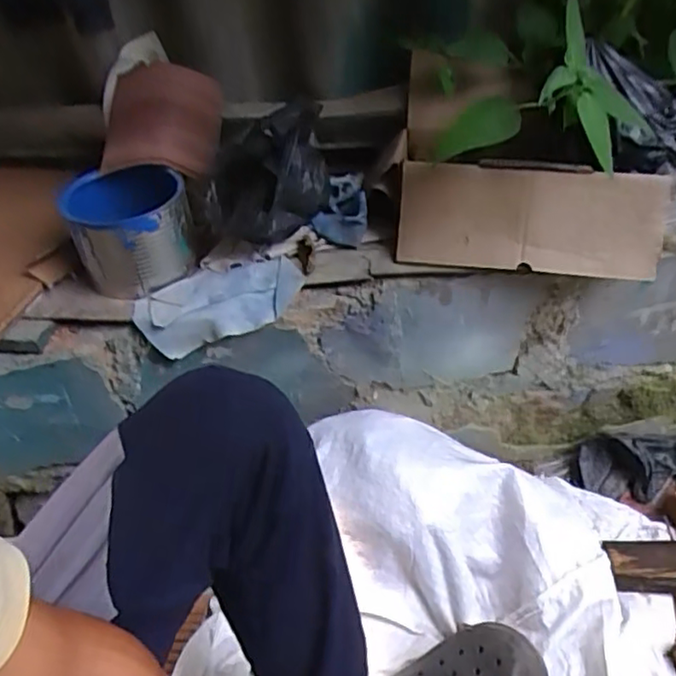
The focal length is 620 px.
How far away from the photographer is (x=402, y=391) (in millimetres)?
915

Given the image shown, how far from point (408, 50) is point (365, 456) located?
0.54 metres

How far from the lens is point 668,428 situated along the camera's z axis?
1.01m

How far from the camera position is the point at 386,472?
30.48 inches

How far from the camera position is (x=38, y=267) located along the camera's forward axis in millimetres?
827

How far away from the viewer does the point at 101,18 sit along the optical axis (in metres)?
0.82

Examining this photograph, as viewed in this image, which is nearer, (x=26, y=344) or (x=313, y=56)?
(x=26, y=344)

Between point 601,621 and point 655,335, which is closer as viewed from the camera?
point 601,621

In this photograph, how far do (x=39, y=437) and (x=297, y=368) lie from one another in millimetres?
369

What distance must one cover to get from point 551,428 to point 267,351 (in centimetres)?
48.9

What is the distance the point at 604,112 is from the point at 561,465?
556 mm

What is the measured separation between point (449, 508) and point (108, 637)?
0.48 metres

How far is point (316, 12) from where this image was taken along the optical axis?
0.86 metres

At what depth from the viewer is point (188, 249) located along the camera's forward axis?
82.6cm

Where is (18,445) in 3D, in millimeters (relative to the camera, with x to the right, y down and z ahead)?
(-448, 150, 869)

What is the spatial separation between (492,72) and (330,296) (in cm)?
41.1

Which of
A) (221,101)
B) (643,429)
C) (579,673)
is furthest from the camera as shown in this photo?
(643,429)

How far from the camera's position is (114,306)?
2.639ft

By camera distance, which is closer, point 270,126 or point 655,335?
point 270,126

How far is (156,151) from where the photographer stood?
0.84 m

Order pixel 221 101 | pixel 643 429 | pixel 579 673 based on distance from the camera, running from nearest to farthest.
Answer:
pixel 579 673
pixel 221 101
pixel 643 429

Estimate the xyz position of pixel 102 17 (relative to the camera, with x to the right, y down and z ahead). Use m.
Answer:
(-0.311, -0.424, 0.822)

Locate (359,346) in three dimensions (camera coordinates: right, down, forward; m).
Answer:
(0.030, 0.012, 0.857)
